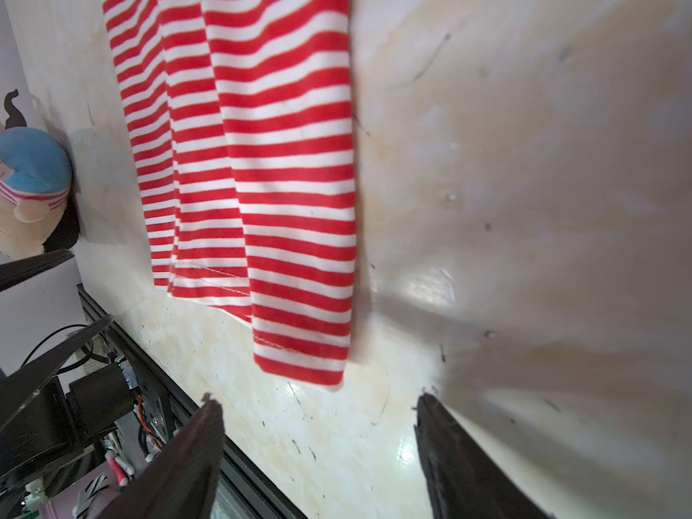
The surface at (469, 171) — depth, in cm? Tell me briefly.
8.3 cm.
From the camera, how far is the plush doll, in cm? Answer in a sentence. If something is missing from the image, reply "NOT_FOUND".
The depth is 31.0 cm.
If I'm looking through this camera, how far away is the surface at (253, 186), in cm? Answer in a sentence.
That's 11.7 cm.
